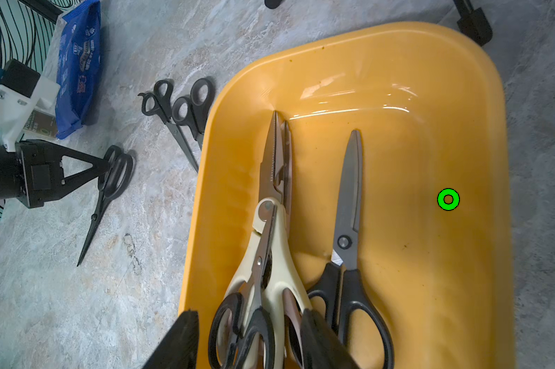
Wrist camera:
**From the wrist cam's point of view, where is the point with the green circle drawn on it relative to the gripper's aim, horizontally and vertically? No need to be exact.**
right 12 cm and up 2 cm

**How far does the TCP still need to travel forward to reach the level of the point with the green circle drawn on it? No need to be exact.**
6 cm

